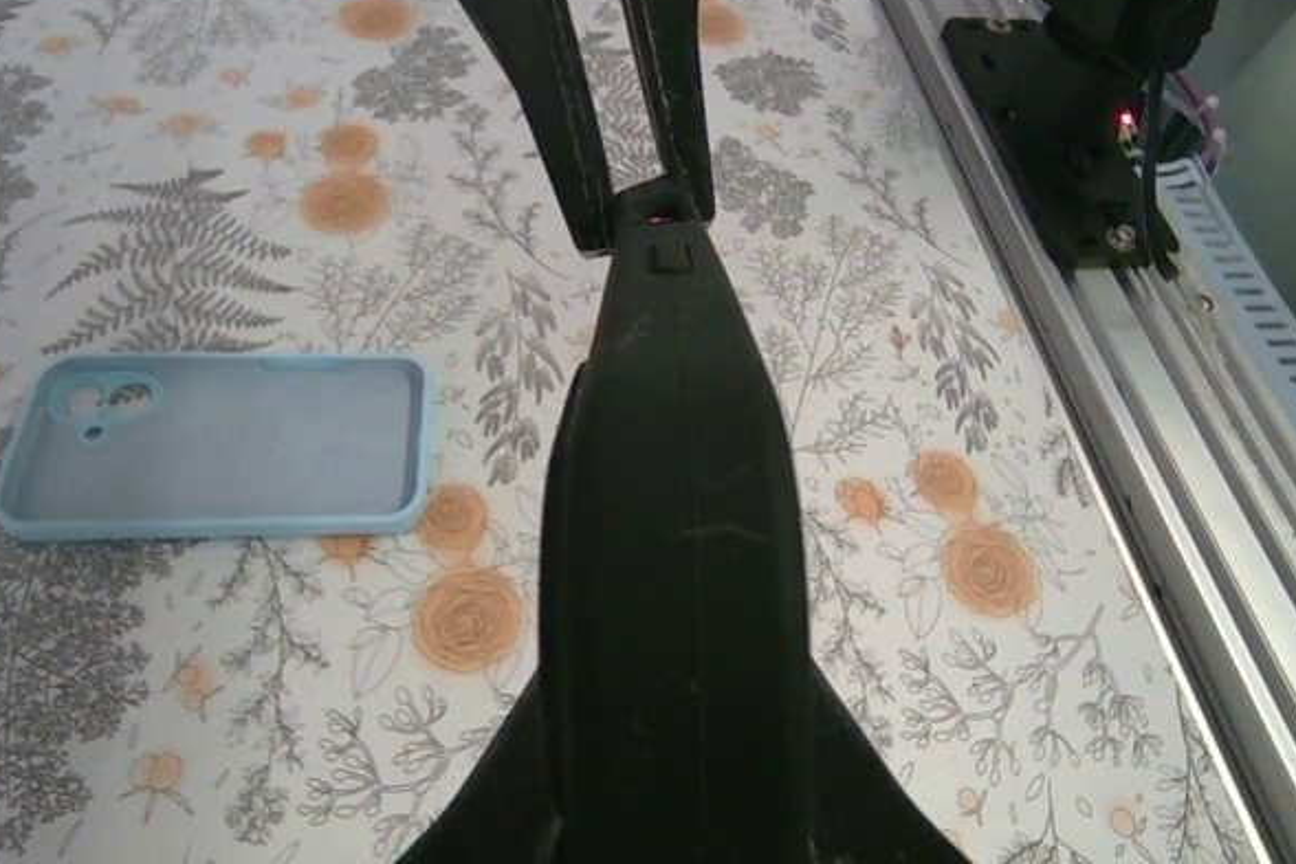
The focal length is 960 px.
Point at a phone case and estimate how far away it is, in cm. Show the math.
Pixel: (172, 445)
Opposite edges: (9, 447), (427, 447)
Size in pixels = 427 - 9 = 418 px
Physical size ≈ 15.3 cm
Depth = focal length · physical size / size in pixels = 960 · 15.3 / 418 = 35.1 cm
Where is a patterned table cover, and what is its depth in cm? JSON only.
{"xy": [122, 117], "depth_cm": 46.9}
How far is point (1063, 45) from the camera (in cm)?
48.8
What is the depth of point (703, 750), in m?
0.057
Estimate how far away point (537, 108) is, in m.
0.158
